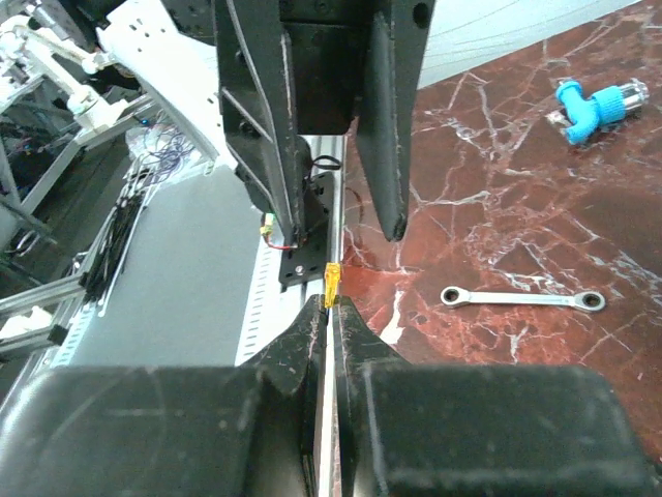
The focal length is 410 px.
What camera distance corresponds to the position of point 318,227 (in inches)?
21.83

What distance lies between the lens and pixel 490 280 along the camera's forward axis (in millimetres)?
402

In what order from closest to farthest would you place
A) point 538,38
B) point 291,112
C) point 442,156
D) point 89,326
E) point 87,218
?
point 291,112 < point 442,156 < point 538,38 < point 89,326 < point 87,218

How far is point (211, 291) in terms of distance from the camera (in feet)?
1.90

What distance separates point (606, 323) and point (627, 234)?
0.313 ft

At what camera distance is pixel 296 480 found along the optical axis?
0.06 metres

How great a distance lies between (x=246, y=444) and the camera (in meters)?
0.03

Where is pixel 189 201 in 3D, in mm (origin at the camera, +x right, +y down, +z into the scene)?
(-278, -97, 783)

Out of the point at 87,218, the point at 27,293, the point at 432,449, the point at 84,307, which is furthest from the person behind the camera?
the point at 87,218

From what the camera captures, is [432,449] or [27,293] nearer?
[432,449]

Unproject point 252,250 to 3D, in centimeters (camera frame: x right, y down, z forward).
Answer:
(-11.9, -0.3, 59.7)

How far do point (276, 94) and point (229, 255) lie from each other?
1.647 ft

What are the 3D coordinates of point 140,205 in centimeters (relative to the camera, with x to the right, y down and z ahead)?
(-41.3, -9.9, 86.3)

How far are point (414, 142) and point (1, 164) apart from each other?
11.649 feet

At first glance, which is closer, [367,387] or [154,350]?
[367,387]

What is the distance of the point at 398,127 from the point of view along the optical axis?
14.4 cm

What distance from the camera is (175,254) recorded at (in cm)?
68.4

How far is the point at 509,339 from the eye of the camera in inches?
14.08

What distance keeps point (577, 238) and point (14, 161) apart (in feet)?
14.23

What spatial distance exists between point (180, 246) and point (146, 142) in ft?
1.79

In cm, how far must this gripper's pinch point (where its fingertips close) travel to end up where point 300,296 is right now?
34.7

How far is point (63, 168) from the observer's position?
3561 mm

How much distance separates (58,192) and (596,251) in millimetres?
4287

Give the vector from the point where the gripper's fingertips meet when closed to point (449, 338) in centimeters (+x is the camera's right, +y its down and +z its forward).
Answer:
(11.5, 6.3, 23.4)

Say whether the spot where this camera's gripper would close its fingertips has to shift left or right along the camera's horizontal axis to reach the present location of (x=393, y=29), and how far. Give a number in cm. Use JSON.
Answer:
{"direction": "right", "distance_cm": 2.7}

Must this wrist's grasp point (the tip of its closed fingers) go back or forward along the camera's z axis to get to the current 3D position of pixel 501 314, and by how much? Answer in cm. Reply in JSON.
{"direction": "forward", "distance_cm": 22.6}

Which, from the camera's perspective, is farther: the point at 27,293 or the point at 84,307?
the point at 27,293
